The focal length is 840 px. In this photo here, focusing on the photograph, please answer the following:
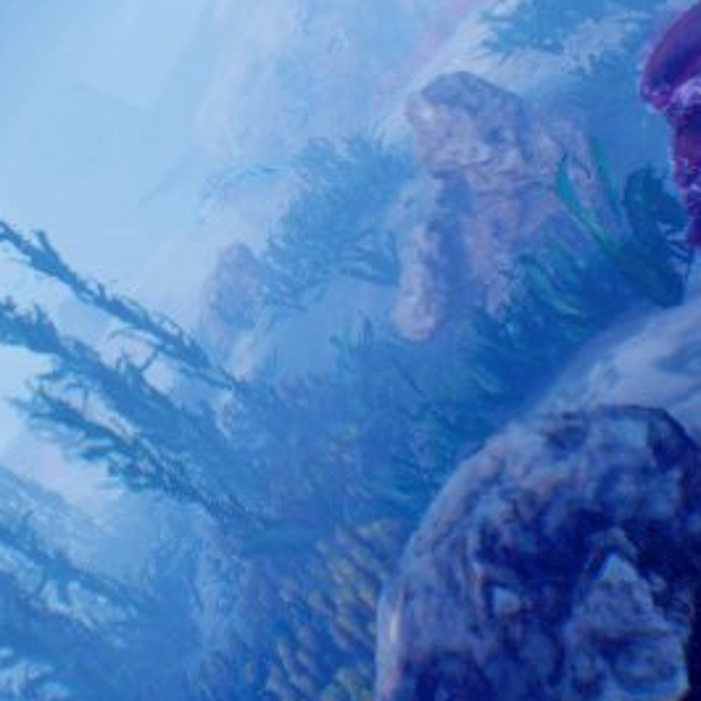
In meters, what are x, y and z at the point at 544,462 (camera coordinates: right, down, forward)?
(1.09, 0.58, 5.40)

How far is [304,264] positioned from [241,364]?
2862 millimetres

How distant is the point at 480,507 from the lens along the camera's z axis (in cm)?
557

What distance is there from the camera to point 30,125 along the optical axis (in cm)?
5200

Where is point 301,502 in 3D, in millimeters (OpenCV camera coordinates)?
(-647, 1672, 10705)

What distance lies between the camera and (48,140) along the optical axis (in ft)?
145

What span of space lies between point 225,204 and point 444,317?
15.6m

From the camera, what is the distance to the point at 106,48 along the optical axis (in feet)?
202

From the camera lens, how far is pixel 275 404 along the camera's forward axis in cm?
1315

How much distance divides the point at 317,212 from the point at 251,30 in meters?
17.5

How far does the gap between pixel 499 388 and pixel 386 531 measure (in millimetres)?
1849

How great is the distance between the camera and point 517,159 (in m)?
10.5

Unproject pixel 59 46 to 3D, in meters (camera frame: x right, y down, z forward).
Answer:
(-16.51, -17.16, 43.83)

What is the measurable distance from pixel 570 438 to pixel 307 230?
11.8 m

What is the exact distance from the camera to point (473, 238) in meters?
11.6

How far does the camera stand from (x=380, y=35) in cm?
2281

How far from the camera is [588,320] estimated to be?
26.8 ft

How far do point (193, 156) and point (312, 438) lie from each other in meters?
28.6
